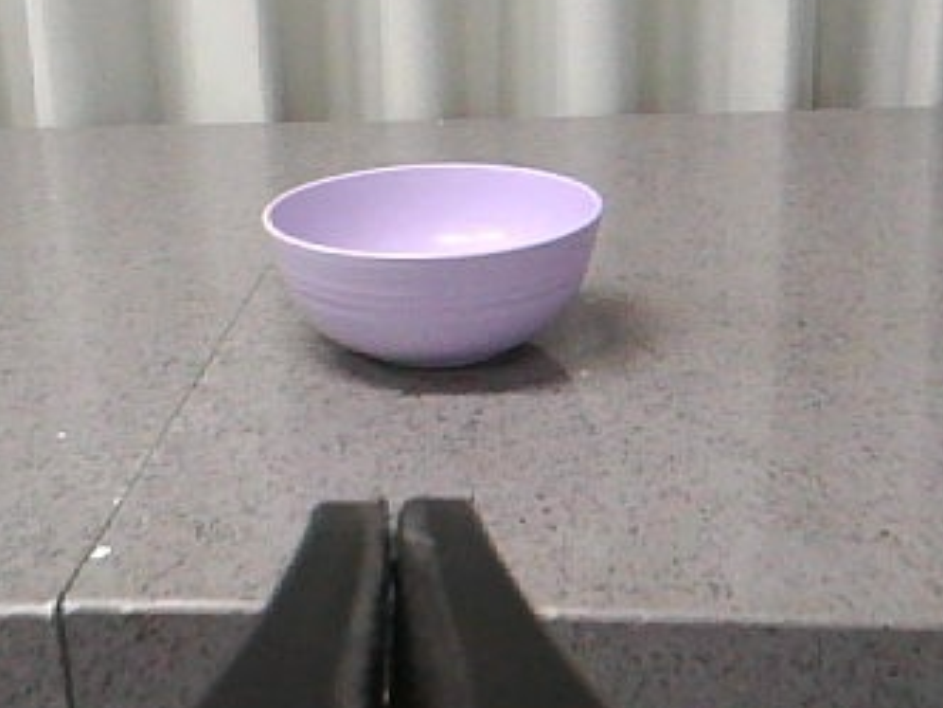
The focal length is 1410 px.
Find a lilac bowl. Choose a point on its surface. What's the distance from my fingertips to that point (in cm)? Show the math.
Where the fingertips would meet: pixel (399, 601), depth ≈ 12.0 cm
Lilac bowl: pixel (427, 265), depth ≈ 48.9 cm
Forward = object depth - fingertip depth = 48.9 - 12.0 = 36.9 cm
Right of the fingertips ≈ 1.0 cm
Down from the fingertips ≈ -2.5 cm
Total distance = sqrt(forward^2 + right^2 + down^2) = sqrt(36.9^2 + 1.0^2 + (-2.5)^2) = 37.0 cm
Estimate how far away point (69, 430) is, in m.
0.51
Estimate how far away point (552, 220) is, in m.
0.59
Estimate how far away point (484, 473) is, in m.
0.46
